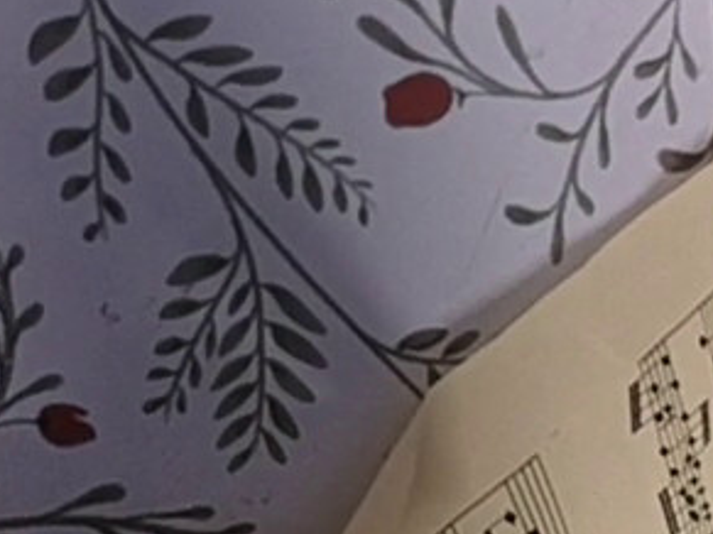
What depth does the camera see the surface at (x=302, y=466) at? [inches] 4.2 in
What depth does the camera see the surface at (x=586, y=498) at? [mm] 130 mm
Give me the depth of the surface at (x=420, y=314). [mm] 112 mm
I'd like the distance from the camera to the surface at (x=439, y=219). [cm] 11.2 cm
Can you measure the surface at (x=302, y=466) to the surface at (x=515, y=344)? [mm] 36 mm
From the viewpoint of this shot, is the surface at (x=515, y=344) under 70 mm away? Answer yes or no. No
